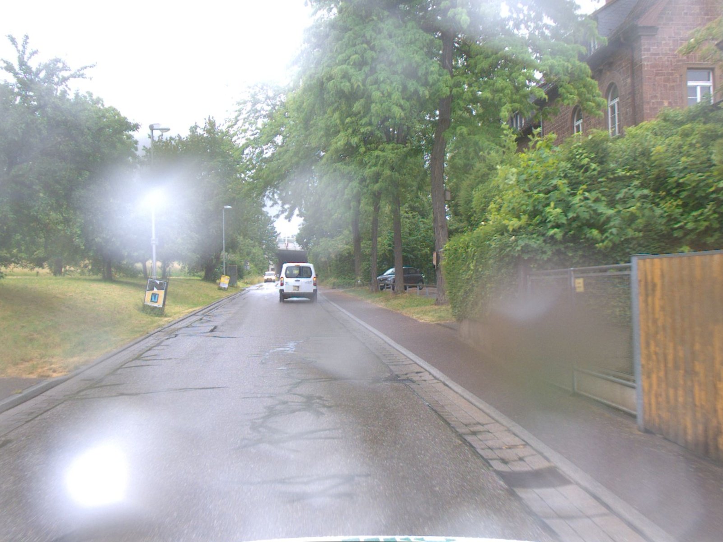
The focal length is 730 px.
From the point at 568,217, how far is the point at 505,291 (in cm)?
139

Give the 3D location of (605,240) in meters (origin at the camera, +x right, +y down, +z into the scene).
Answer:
(3.45, -0.42, 10.33)

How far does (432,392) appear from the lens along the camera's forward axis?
9.25 m

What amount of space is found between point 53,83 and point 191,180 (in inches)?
1776

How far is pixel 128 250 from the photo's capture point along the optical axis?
32.5m

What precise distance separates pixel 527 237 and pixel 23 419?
689 cm

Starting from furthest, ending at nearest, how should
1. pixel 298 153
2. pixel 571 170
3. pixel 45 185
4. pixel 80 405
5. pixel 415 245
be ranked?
pixel 415 245
pixel 298 153
pixel 45 185
pixel 571 170
pixel 80 405

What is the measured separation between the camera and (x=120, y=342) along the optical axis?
53.4 feet

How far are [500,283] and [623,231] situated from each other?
78.9 inches

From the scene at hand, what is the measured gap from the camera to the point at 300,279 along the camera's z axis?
33.8m

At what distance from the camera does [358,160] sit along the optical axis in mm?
28761

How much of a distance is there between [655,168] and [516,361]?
331cm

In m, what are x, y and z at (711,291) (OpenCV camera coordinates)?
(2.70, 0.15, 5.63)

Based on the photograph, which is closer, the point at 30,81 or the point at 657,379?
the point at 657,379

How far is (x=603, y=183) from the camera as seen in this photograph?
10865 millimetres

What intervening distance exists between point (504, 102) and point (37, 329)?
11.9 metres

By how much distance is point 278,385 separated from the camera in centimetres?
977

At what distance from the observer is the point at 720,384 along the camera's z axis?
18.2 ft

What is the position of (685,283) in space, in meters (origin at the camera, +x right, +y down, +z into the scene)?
(2.66, 0.10, 6.00)

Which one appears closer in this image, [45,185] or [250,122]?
[45,185]

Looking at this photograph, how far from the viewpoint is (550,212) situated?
1042cm

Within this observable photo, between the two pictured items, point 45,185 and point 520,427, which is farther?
point 45,185

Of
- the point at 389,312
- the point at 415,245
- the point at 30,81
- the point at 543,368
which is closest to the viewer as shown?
the point at 543,368
